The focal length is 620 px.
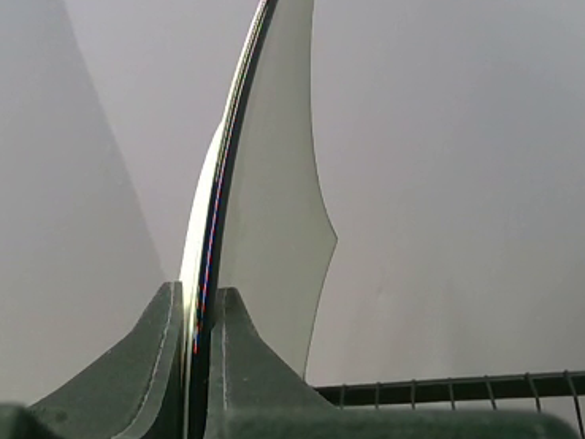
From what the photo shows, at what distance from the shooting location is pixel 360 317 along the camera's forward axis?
0.65 metres

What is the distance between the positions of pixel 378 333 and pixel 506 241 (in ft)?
0.59

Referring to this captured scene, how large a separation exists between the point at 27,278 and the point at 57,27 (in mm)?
283

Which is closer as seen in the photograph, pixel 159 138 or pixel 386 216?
pixel 386 216

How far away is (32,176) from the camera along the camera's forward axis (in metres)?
0.66

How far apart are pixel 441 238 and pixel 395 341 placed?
13.6cm

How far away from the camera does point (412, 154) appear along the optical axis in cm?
53.7

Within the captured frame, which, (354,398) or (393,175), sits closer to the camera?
(354,398)

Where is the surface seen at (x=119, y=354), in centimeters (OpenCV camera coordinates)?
(-2.8, 2.2, 9.7)

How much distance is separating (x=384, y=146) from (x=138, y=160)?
1.068ft

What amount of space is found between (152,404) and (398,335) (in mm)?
576

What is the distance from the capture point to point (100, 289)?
2.400ft

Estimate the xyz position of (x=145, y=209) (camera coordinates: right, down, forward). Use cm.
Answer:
(-18.7, -1.2, 77.4)

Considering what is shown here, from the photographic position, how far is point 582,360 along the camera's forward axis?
532 millimetres

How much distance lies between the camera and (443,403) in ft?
1.37

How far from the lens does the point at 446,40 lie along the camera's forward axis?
0.48 metres

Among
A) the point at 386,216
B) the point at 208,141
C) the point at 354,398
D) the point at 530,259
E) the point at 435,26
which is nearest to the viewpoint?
the point at 354,398

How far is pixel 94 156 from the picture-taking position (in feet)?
2.35

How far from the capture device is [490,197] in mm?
515

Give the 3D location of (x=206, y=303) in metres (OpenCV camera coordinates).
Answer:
(-0.017, 0.017, 0.122)

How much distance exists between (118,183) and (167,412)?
27.70 inches

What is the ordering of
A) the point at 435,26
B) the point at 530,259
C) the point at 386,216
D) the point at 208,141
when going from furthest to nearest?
the point at 208,141
the point at 386,216
the point at 530,259
the point at 435,26

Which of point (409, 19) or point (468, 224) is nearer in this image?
point (409, 19)
